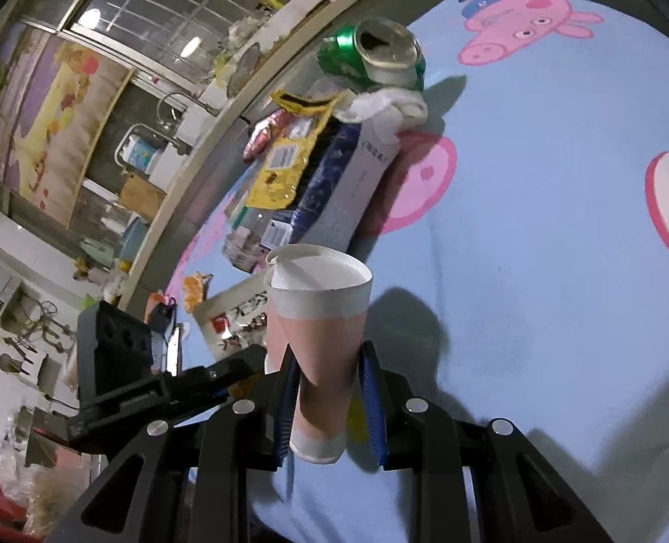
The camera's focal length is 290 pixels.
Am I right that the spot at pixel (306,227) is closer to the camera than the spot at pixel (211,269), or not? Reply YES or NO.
YES

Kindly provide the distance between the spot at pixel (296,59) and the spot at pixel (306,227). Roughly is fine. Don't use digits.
Seventy-three centimetres

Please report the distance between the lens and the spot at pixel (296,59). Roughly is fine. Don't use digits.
Sixty-two centimetres

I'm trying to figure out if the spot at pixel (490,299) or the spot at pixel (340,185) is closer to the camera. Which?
The spot at pixel (490,299)

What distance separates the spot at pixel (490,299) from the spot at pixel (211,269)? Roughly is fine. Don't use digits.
Thirty-nine centimetres

